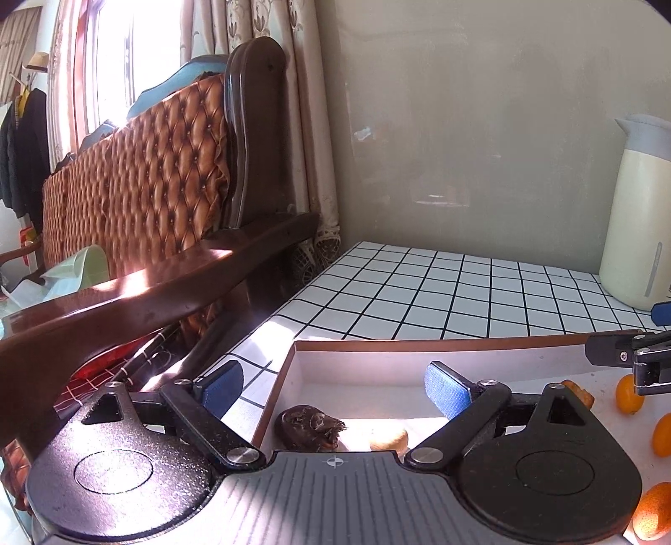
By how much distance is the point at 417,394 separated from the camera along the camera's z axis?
9.05 inches

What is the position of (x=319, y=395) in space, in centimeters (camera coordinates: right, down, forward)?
(-1.3, 8.3, 23.7)

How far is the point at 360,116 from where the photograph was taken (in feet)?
1.650

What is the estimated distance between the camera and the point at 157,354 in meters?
0.451

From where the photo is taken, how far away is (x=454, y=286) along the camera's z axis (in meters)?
0.395

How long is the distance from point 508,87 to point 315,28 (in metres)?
0.353

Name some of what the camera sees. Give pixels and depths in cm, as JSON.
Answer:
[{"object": "white tray", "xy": [377, 370], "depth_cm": 23.5}]

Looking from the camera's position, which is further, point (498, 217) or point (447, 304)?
point (498, 217)

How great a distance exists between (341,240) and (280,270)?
0.160m

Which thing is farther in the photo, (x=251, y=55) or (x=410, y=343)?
(x=251, y=55)

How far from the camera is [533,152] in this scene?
396 mm

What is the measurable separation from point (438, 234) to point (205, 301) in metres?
0.402

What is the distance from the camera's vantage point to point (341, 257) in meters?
0.512

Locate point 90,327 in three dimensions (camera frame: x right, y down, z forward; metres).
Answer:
(-0.212, 0.033, 0.210)

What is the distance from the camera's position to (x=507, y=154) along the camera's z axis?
41.9cm

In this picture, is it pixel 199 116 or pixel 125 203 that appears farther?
pixel 125 203

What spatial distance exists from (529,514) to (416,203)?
541 mm

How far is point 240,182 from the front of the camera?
1.470 feet
